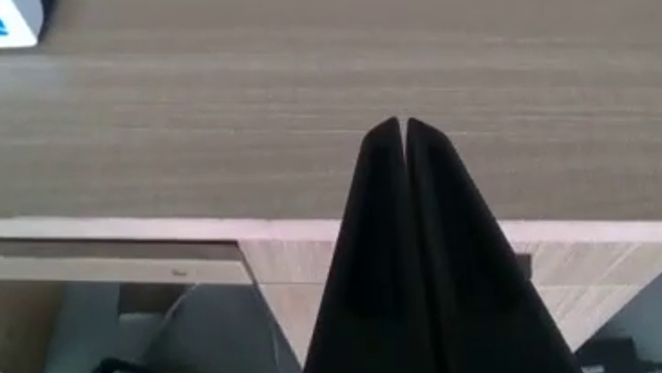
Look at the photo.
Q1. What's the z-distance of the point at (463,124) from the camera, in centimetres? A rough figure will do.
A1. The depth is 41 centimetres.

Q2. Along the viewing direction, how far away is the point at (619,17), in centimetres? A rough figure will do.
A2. 45 centimetres or so.

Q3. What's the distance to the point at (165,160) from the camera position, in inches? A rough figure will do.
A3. Estimated at 16 inches.

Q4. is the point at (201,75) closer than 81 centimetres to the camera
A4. Yes.

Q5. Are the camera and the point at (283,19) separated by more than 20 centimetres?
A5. Yes.

